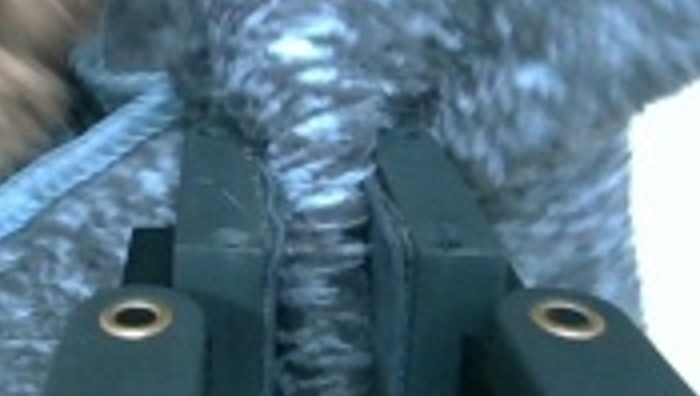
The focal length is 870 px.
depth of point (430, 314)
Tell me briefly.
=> The depth of point (430, 314) is 8.0 cm.
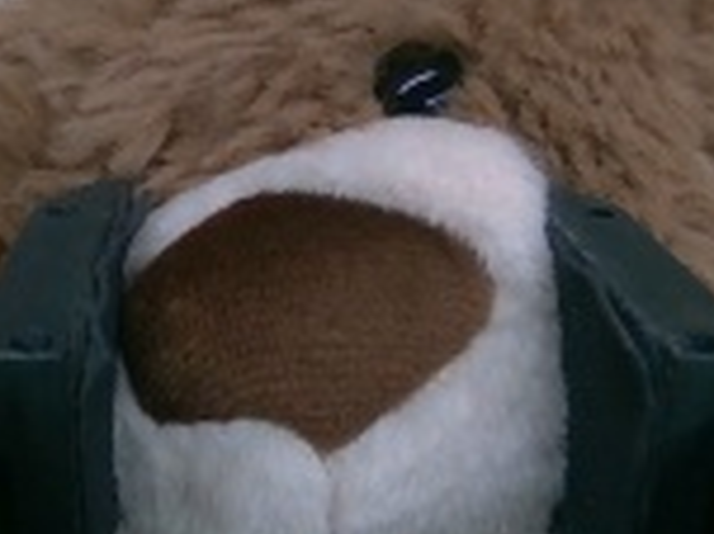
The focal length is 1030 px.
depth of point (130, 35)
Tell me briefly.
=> The depth of point (130, 35) is 11.5 cm.
